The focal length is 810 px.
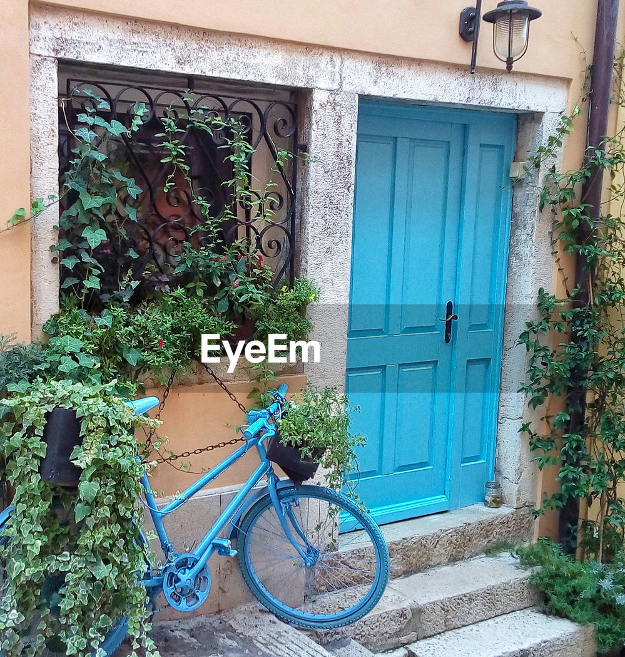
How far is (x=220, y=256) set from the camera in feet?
12.6

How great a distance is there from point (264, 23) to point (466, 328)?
7.14 ft

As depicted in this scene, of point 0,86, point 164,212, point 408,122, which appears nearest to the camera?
point 0,86

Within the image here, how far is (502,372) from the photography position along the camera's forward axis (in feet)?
16.9

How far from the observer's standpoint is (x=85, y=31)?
3.37 metres

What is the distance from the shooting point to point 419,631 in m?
4.32

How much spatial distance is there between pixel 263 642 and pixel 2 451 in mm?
1457

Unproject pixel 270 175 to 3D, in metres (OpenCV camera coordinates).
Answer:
(-0.21, -0.78, 4.13)

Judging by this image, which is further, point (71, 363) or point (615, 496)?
point (615, 496)

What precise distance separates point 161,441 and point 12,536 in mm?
842

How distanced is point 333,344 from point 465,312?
1.13 meters

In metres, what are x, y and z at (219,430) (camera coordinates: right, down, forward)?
(-0.44, 0.49, 3.89)

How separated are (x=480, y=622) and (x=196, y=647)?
180 centimetres

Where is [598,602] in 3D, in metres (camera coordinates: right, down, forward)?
(1.62, 1.55, 4.62)

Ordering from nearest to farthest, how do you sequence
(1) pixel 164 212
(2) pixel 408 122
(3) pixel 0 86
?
(3) pixel 0 86
(1) pixel 164 212
(2) pixel 408 122

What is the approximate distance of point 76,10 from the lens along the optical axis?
3.34 metres

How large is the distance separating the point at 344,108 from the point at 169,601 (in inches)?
97.4

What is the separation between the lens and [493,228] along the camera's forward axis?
5.03 metres

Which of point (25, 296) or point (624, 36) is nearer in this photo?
point (25, 296)

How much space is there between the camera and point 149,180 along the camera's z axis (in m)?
3.73

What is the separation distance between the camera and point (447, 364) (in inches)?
194

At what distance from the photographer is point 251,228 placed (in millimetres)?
4005

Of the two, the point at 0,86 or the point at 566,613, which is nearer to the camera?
the point at 0,86
